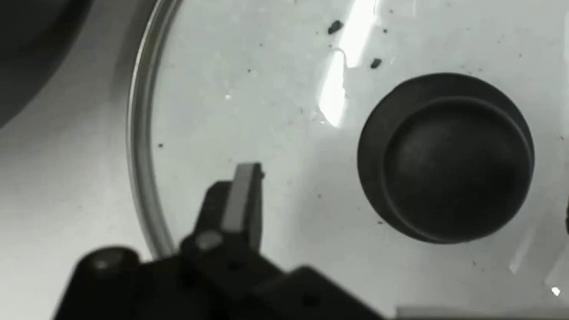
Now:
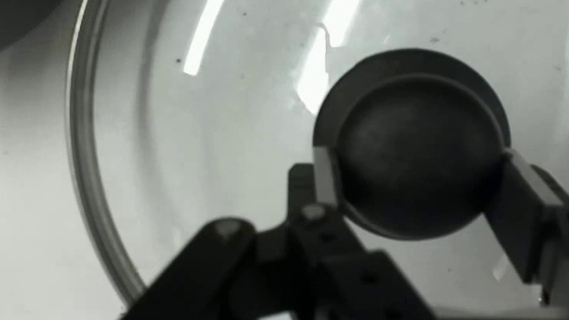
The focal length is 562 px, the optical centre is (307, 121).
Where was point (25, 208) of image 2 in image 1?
[6, 305]
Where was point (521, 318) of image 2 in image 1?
on the gripper
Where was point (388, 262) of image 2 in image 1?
on the gripper
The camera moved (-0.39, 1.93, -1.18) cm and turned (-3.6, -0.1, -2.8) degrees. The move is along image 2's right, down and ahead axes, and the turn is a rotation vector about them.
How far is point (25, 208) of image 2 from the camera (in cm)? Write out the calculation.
In image 1: (6, 305)
Lens distortion: small
Without the rotation = (6, 305) rotated by (3.6, 0.1, 2.8) degrees = (5, 252)
Disparity in y = 252 − 208 = 44 px
Pixels from centre = 252 − 121 = 131 px
Depth = (focal length × move down − pixels from centre × move ahead) ÷ disparity = (562 × 1.93 − 131 × (-1.18)) ÷ 44 = (1084.66 − (-154.58)) ÷ 44 = 1239.24 ÷ 44 = 28.2 cm
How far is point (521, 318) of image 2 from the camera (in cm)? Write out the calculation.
In image 1: it moves with the camera, so can't triangulate
Estimated depth ≈ 9.8 cm
